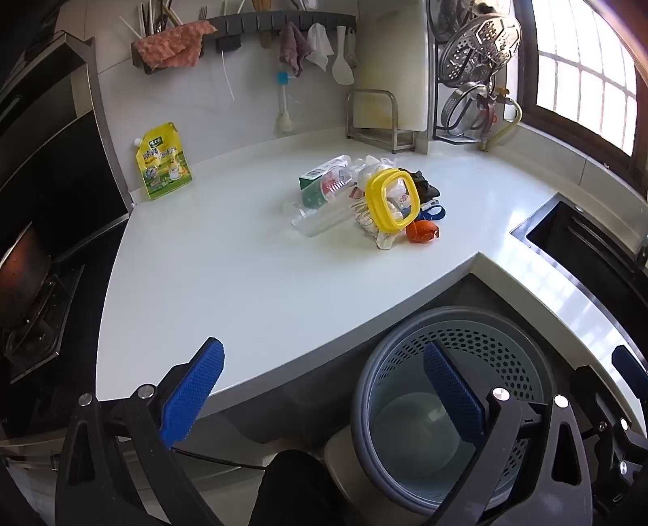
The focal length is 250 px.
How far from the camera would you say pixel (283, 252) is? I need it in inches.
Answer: Approximately 11.8 in.
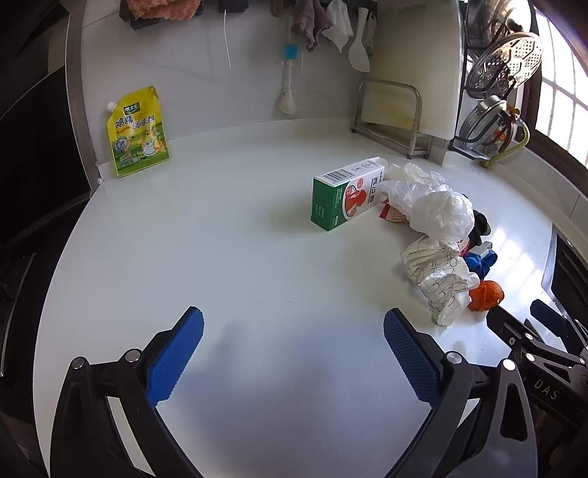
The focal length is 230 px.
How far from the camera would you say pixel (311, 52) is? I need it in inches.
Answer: Approximately 15.2 in.
